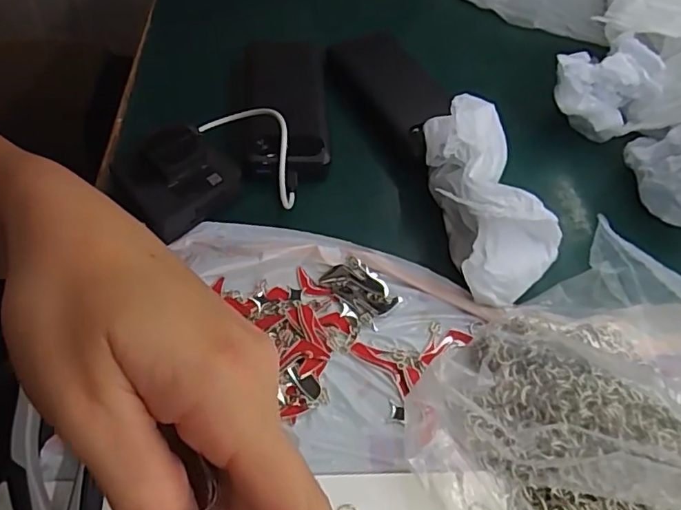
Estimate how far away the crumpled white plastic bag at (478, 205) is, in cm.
37.5
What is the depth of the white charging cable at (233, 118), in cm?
40.9
